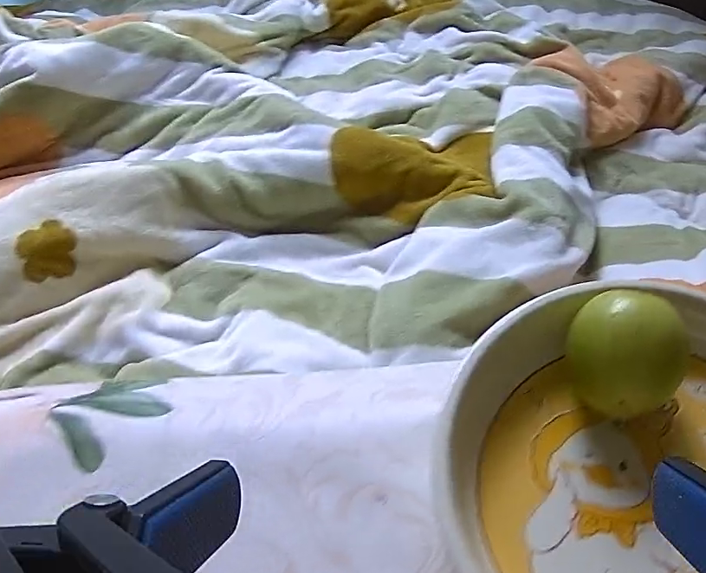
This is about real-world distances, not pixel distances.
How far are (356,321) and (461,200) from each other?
0.484 ft

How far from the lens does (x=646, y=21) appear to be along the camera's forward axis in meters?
1.00

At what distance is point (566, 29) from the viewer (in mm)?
956

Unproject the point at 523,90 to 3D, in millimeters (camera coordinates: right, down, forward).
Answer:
(196, -235, 724)

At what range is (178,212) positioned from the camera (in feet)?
2.04

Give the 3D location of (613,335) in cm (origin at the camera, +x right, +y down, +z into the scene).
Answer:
(10.2, 1.9, 24.0)

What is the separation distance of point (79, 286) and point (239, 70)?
35.3cm

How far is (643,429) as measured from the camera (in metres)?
0.26

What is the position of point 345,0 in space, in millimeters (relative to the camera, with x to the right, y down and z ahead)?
(-23, -454, 958)

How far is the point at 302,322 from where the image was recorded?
0.54 meters

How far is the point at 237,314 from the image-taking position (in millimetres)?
553

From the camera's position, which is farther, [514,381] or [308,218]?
[308,218]

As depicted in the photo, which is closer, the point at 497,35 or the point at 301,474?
the point at 301,474

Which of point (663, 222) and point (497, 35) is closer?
point (663, 222)

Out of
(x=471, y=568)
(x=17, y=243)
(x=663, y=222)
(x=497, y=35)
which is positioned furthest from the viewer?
(x=497, y=35)

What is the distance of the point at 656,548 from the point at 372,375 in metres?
0.15

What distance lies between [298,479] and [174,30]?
0.77 m

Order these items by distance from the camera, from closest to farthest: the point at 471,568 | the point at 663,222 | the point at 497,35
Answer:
the point at 471,568, the point at 663,222, the point at 497,35

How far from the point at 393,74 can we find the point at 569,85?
0.24 meters

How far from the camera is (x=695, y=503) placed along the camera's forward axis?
107 millimetres

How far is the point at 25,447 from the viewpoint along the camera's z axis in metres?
0.27

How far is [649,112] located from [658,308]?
0.63 metres

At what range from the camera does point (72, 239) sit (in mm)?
590
